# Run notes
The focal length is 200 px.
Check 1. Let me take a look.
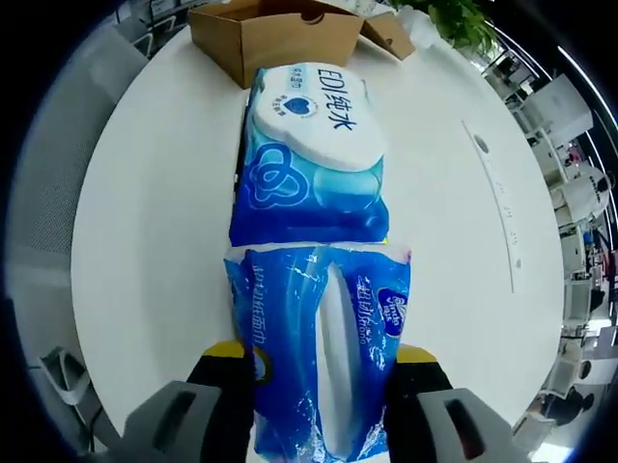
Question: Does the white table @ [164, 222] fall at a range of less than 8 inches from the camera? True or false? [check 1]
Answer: true

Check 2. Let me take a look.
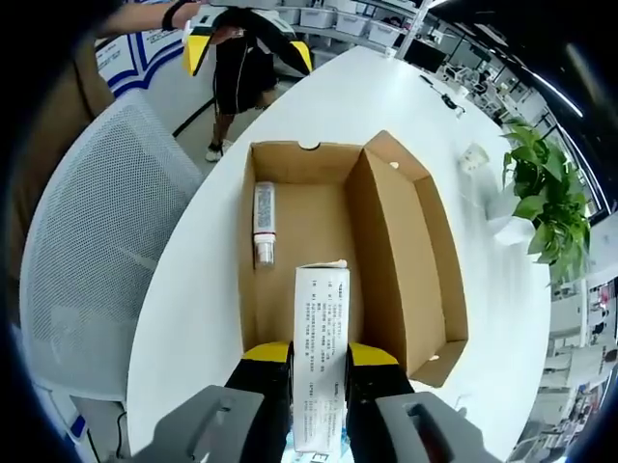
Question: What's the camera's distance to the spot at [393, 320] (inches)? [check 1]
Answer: 3.0 inches from the camera.

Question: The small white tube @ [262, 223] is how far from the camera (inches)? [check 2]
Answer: I'd say 10.0 inches.

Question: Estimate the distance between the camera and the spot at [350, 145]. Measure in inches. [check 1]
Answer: Its depth is about 3.5 inches.

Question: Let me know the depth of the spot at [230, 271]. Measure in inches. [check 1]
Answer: I'd estimate 3.4 inches.

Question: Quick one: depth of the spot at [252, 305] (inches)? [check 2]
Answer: Roughly 8.6 inches.

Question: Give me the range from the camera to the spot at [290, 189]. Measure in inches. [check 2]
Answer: Approximately 12.1 inches.

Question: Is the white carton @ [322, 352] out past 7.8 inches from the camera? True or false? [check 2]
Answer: false

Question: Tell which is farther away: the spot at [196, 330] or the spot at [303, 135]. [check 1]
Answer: The farther one is the spot at [196, 330].

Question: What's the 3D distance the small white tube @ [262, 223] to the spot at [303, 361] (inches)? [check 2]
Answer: Estimated: 7.8 inches.

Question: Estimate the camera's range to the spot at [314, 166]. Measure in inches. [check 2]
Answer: The camera is 10.9 inches from the spot at [314, 166].

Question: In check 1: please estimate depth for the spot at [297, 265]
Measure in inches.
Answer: Its depth is about 2.9 inches.

